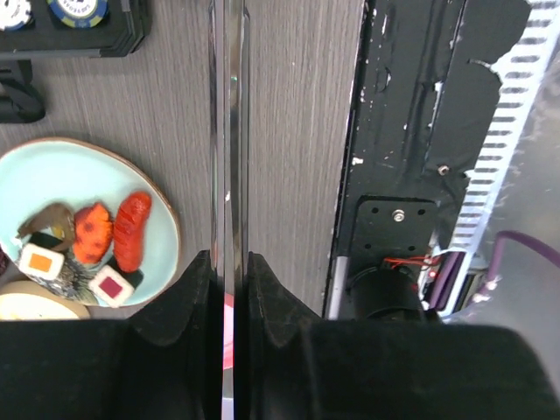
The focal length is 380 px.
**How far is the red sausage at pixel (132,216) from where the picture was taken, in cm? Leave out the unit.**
34

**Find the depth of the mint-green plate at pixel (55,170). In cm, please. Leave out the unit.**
35

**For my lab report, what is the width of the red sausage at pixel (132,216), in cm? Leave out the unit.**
3

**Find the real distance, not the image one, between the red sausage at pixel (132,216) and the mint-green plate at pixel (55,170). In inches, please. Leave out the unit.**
3

